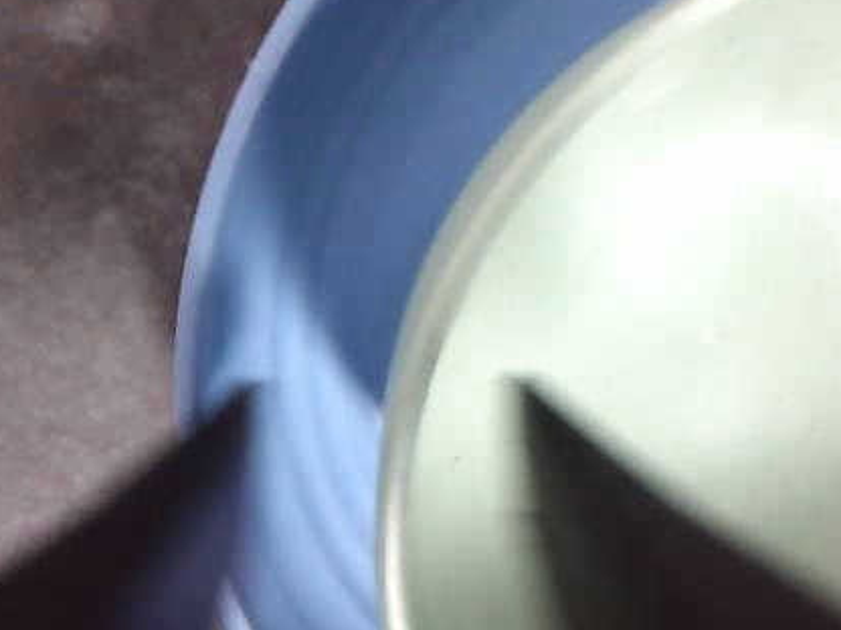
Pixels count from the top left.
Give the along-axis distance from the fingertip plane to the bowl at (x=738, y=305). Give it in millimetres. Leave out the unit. 35
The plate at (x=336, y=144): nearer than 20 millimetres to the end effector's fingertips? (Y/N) N
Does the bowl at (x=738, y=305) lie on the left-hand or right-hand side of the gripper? right
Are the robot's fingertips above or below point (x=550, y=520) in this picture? above
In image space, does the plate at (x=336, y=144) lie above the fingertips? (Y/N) Y
